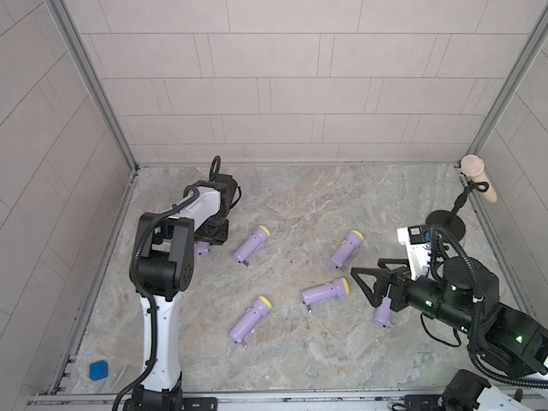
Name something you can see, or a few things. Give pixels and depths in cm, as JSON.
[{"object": "purple flashlight", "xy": [310, 295], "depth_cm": 87.8}, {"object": "black round stand base", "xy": [447, 219], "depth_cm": 102.5}, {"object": "blue hexagonal piece", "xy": [98, 370], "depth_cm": 77.7}, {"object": "purple flashlight", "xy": [355, 239], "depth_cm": 98.4}, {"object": "purple flashlight", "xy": [261, 306], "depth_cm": 85.6}, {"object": "beige microphone on stand", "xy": [472, 165], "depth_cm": 82.3}]
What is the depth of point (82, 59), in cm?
92.1
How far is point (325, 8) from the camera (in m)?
0.86
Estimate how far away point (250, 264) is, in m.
0.97
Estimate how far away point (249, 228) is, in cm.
104.3
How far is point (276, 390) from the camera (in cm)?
77.5
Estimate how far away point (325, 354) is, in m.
0.82
